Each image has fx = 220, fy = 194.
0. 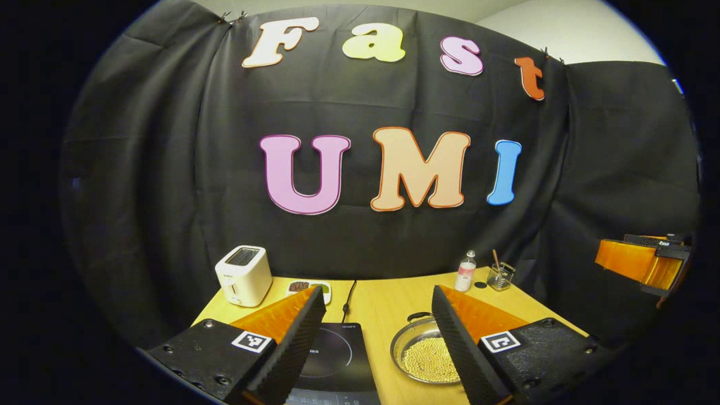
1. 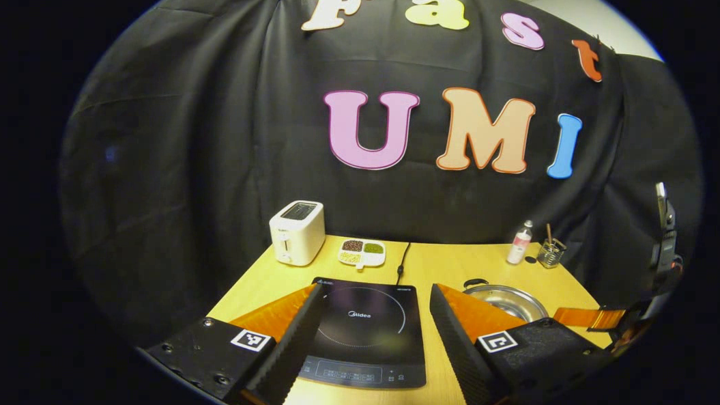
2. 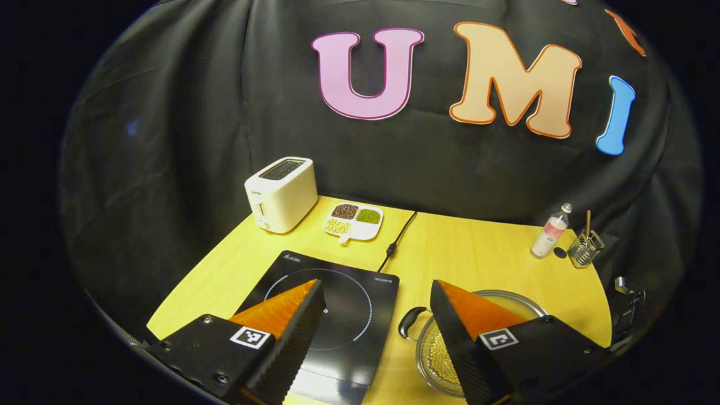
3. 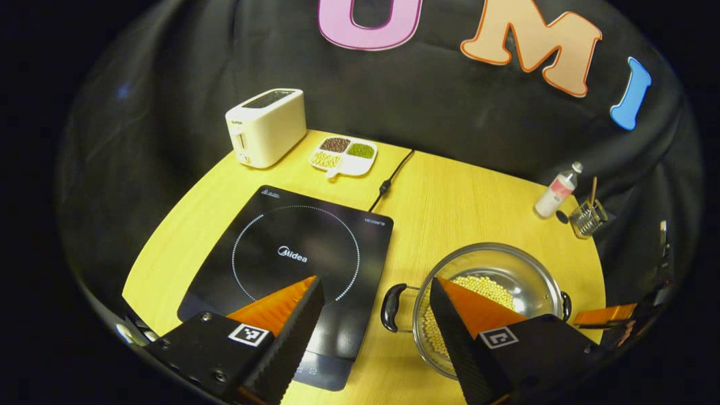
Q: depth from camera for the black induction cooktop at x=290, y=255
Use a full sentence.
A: The distance between the lens and the black induction cooktop at x=290, y=255 is 29.7 cm.
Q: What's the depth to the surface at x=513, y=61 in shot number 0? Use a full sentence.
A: The camera depth at the surface at x=513, y=61 in shot number 0 is 57.1 cm.
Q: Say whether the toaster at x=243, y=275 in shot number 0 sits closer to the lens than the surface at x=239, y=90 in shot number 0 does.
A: Yes.
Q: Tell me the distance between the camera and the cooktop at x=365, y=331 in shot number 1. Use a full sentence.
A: Relative to the camera, the cooktop at x=365, y=331 in shot number 1 sits at a depth of 36.6 cm.
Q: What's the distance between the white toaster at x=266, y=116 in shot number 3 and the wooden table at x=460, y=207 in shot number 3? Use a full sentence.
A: In the real scene, the white toaster at x=266, y=116 in shot number 3 and the wooden table at x=460, y=207 in shot number 3 are separated by 48.2 cm, point to point.
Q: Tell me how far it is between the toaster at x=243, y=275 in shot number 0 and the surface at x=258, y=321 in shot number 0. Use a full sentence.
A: Measured point to point, the toaster at x=243, y=275 in shot number 0 and the surface at x=258, y=321 in shot number 0 are 55.1 cm apart.
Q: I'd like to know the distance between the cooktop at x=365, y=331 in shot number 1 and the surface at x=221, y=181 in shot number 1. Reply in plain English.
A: Straight-line distance, the cooktop at x=365, y=331 in shot number 1 to the surface at x=221, y=181 in shot number 1: 71.0 cm.
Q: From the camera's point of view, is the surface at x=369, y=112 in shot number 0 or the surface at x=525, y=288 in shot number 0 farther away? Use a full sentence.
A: Out of the surface at x=525, y=288 in shot number 0 and the surface at x=369, y=112 in shot number 0, the one further from the camera is the surface at x=525, y=288 in shot number 0.
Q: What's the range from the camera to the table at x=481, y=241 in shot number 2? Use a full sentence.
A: The z-distance from the camera to the table at x=481, y=241 in shot number 2 is 51.5 cm.
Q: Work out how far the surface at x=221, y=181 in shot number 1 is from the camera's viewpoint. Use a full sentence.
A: The surface at x=221, y=181 in shot number 1 lies at roughly 68.4 cm from the camera.
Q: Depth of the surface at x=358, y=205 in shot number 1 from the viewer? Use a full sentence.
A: The surface at x=358, y=205 in shot number 1 lies at roughly 78.5 cm from the camera.
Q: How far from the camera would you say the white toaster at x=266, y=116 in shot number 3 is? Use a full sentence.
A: Seen from the camera, the white toaster at x=266, y=116 in shot number 3 lies at a depth of 41.6 cm.
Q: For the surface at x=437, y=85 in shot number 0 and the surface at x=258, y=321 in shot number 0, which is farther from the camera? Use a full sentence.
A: Between the surface at x=437, y=85 in shot number 0 and the surface at x=258, y=321 in shot number 0, the object deeper in the scene is the surface at x=437, y=85 in shot number 0.
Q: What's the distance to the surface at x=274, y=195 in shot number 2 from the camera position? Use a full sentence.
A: The surface at x=274, y=195 in shot number 2 has a depth from the camera of 50.6 cm.
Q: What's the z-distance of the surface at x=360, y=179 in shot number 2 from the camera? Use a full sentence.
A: Judging by eye, the surface at x=360, y=179 in shot number 2 is 66.7 cm from the camera.
